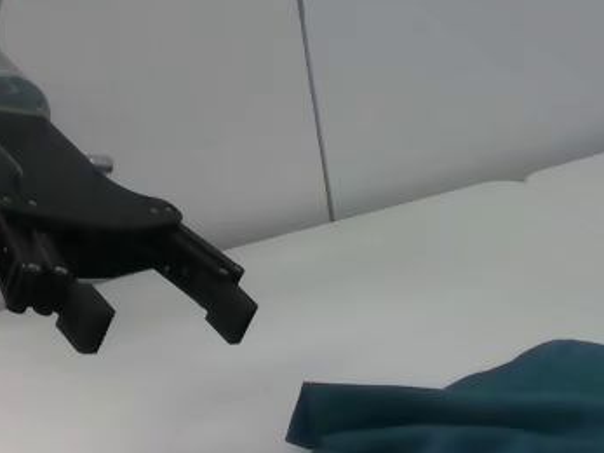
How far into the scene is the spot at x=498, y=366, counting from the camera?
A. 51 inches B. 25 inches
B.

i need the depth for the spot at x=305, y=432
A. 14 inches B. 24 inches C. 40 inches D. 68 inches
B.

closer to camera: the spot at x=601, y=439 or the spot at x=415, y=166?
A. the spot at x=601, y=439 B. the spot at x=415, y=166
A.

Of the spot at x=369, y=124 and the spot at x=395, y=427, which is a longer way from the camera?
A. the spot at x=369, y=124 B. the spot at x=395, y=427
A.

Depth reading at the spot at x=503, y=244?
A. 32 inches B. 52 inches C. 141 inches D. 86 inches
A.

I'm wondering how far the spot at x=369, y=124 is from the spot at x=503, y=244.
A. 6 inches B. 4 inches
A.

